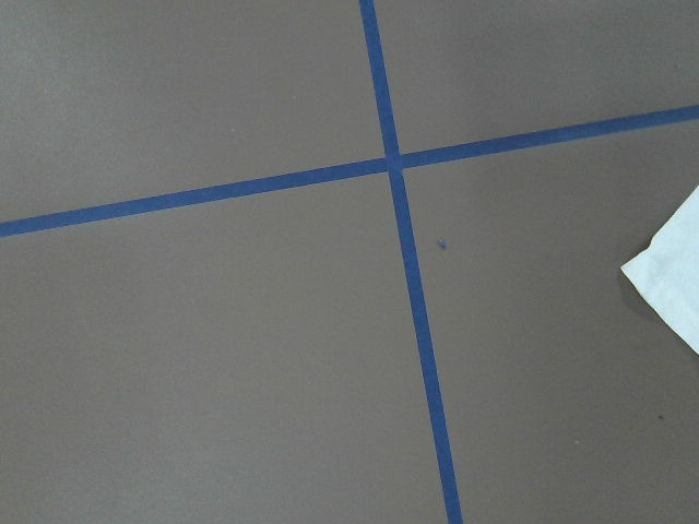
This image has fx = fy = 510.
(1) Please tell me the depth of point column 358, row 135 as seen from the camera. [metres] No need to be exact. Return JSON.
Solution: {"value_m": 0.35}
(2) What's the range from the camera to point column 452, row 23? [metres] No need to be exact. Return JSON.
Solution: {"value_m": 0.35}
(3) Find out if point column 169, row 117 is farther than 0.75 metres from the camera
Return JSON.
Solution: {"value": false}
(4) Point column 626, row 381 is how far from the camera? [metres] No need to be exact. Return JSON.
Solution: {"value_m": 0.35}
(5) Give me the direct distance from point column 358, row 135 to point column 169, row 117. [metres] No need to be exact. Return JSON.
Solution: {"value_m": 0.13}
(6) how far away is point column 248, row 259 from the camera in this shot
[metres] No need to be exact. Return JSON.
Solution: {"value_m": 0.35}
